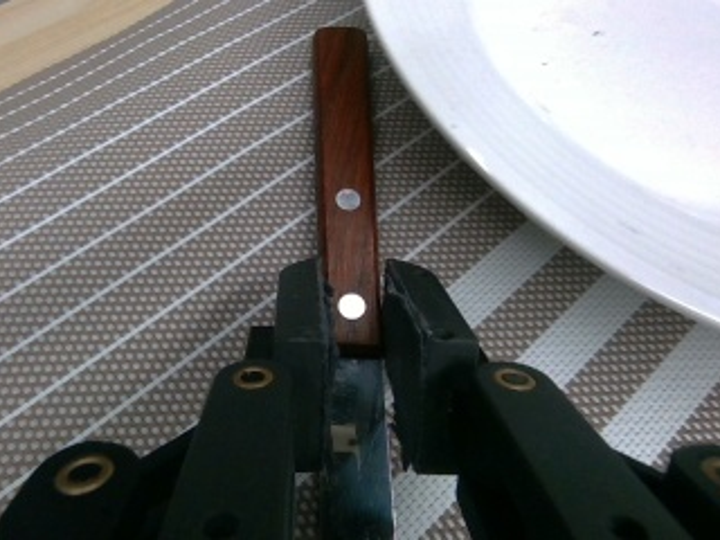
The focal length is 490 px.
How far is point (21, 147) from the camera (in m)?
0.134
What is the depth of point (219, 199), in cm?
12.7
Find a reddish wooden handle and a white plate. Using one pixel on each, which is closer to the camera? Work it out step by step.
Reddish wooden handle: at (345, 169), depth: about 10.5 cm
White plate: at (624, 136), depth: about 13.3 cm
Depths: 10.5 < 13.3
Closer: reddish wooden handle
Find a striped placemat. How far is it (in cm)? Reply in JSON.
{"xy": [61, 226], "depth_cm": 12.2}
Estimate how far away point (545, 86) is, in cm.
13.9
